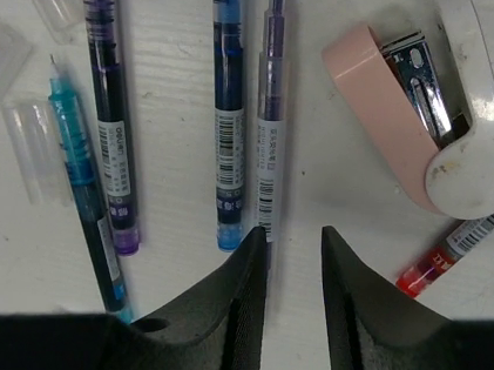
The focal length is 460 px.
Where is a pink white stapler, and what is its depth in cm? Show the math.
Location: (449, 154)
Endpoints: (401, 38), (486, 215)
Apparent span = sqrt((486 - 401)^2 + (215 - 38)^2) = 196 px
True span: about 5.7 cm
Depth = focal length * true span / apparent span = 460 * 5.7 / 196 = 13.4 cm
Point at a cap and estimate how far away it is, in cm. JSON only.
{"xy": [1, 51], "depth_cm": 16.1}
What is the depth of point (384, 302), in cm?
8.5
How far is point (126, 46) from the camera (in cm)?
15.5
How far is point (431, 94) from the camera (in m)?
0.129
